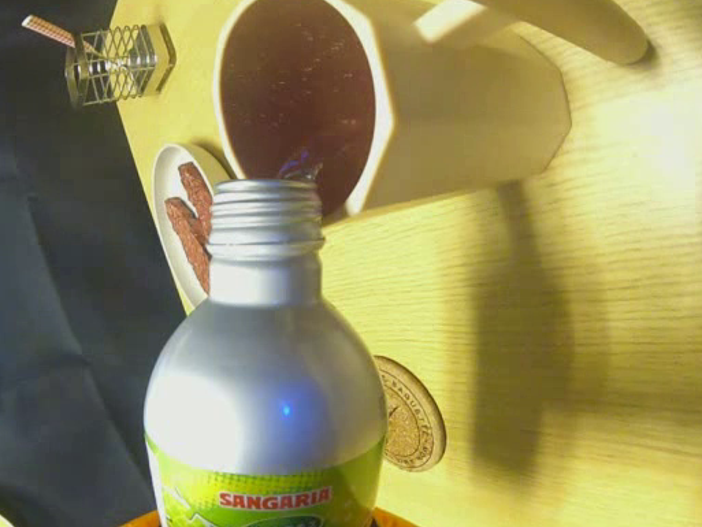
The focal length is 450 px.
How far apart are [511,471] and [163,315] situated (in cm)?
59.2

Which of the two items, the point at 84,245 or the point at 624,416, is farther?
the point at 84,245

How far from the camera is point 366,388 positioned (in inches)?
3.89

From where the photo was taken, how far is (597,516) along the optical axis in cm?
18.0

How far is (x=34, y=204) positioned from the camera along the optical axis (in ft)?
1.977

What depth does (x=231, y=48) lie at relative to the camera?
0.142 m

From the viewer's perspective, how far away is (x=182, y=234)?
1.643 feet

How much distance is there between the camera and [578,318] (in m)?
0.189

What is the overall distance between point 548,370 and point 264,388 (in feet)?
0.558

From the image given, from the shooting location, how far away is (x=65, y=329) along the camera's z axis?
0.582 m

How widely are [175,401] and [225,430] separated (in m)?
0.014

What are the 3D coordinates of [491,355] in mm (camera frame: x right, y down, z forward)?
(78, 54, 232)

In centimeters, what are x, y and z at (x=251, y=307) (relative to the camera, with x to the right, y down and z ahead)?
(-2.2, 1.1, 9.5)

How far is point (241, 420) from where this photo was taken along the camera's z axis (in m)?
0.082

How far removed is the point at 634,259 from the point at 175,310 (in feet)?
2.158

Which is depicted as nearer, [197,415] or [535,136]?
[197,415]

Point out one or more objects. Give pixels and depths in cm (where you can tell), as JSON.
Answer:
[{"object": "white mug", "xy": [449, 103]}, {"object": "soda bottle", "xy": [264, 431], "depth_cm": 8.2}]

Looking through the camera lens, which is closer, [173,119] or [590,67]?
[590,67]
